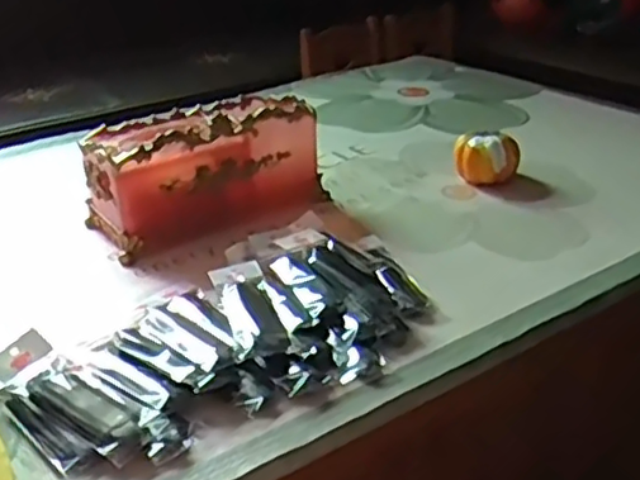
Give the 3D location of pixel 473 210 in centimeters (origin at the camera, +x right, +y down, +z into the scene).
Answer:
(18.0, -3.4, 89.9)

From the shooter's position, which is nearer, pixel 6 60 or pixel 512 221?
pixel 512 221

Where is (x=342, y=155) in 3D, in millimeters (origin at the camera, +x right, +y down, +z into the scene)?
(32, -119, 1065)

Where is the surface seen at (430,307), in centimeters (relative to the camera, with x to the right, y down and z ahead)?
(10.3, 6.3, 71.5)

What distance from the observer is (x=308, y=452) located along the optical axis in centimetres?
57.6

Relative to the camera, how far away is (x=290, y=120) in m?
0.878

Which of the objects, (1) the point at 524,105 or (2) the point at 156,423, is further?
(1) the point at 524,105

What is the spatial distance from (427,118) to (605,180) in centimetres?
28.5

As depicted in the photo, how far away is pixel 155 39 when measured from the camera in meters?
2.121

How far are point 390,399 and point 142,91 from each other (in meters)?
1.784

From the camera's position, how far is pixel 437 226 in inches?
33.98

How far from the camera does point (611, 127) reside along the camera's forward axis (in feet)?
3.821

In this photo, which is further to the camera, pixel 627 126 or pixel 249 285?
pixel 627 126

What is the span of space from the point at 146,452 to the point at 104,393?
7.2 centimetres

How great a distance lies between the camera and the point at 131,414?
0.562 m

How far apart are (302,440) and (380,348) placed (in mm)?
133

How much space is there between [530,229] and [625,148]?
410 mm

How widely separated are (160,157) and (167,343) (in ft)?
0.798

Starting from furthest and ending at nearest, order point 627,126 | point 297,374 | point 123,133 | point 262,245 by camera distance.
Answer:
point 627,126 > point 123,133 > point 262,245 > point 297,374

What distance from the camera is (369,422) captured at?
59.6 cm

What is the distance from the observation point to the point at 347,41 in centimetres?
193.2

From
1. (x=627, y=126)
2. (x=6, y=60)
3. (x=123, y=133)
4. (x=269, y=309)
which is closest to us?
(x=269, y=309)

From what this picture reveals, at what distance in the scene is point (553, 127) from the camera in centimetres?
120.1
